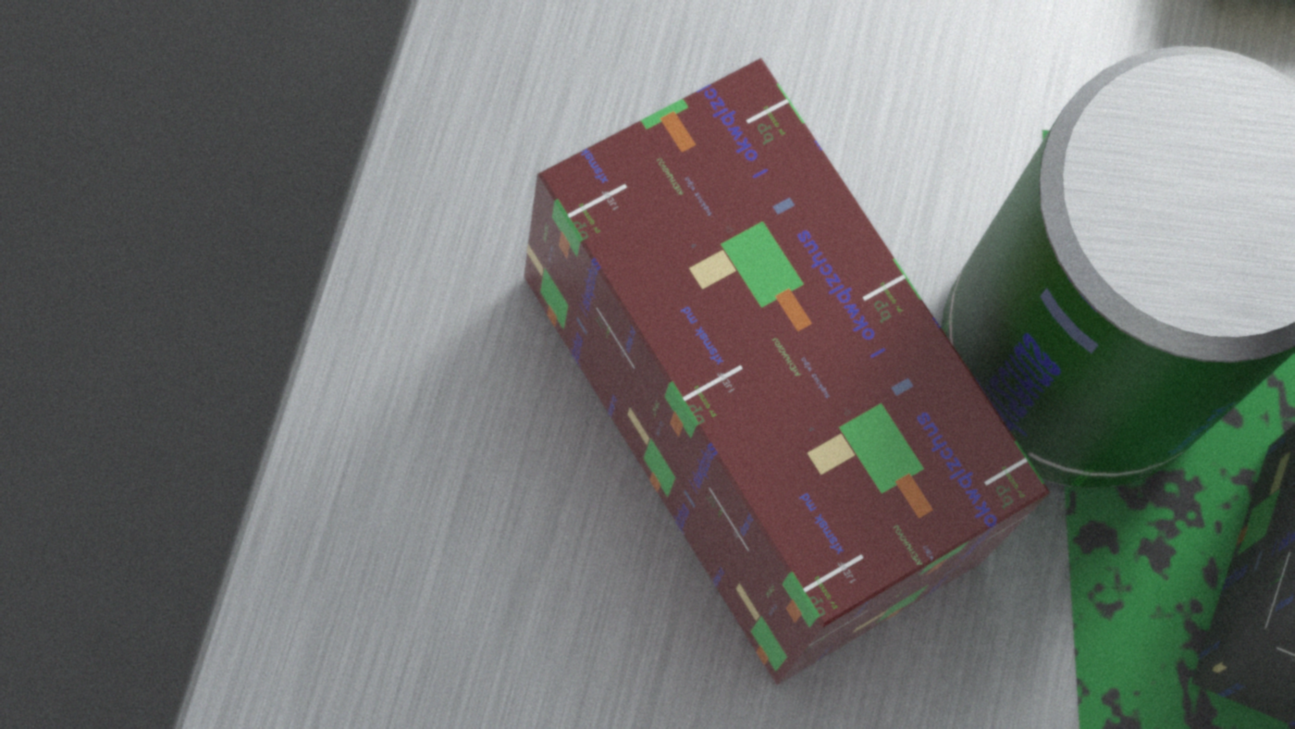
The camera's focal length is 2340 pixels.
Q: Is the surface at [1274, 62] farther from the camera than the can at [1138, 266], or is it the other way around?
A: Ranking the surface at [1274, 62] and the can at [1138, 266] by depth, the farther comes out as the surface at [1274, 62].
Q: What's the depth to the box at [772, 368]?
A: The distance from the camera to the box at [772, 368] is 0.527 m.
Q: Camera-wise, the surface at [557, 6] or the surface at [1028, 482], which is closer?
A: Between the surface at [557, 6] and the surface at [1028, 482], the lens is nearest to the surface at [1028, 482].
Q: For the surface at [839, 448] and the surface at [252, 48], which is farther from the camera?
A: Of the pair the surface at [839, 448] and the surface at [252, 48], the one farther out is the surface at [252, 48].
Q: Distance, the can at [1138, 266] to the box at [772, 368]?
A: Between the can at [1138, 266] and the box at [772, 368], the distance is 0.084 m.
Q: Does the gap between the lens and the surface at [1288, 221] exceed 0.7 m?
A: No.
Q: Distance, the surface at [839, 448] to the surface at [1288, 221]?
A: The direct distance between the surface at [839, 448] and the surface at [1288, 221] works out to 0.109 m.
